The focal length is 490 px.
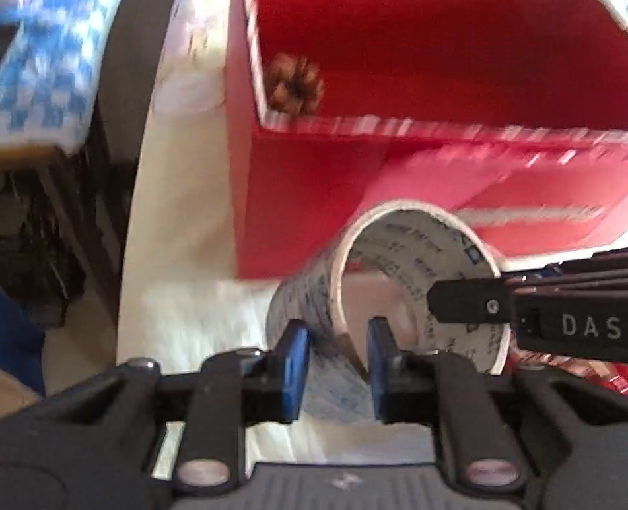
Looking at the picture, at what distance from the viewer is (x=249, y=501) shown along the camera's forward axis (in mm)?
58

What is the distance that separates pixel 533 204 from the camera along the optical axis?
0.267m

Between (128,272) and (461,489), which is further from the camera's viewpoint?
(128,272)

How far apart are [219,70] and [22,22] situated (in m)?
0.237

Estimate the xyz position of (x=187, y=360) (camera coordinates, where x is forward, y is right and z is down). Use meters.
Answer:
(0.263, -0.070, 0.059)

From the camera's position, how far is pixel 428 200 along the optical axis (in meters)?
0.243

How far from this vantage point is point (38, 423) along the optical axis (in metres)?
0.068

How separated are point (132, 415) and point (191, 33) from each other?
39.4cm

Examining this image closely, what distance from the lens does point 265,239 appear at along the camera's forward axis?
0.256m

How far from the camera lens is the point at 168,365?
261mm

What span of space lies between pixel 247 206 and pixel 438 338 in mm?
105

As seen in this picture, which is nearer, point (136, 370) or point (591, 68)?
point (136, 370)

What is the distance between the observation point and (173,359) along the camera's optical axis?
0.862 feet

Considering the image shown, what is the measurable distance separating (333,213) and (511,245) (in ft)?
0.475

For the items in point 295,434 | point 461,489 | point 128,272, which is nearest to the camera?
point 461,489

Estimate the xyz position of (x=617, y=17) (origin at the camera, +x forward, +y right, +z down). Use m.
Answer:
(0.306, 0.242, -0.188)

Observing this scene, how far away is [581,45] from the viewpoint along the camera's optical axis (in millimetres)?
355

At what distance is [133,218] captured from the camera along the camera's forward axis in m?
0.303

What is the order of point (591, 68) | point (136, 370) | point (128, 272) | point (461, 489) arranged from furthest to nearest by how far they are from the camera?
point (591, 68) → point (128, 272) → point (136, 370) → point (461, 489)

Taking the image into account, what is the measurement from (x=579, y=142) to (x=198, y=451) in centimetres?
22.3

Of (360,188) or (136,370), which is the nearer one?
(136,370)

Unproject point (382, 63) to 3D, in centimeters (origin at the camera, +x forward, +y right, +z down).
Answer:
(39.6, 5.8, -16.4)

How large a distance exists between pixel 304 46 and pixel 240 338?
0.775 feet
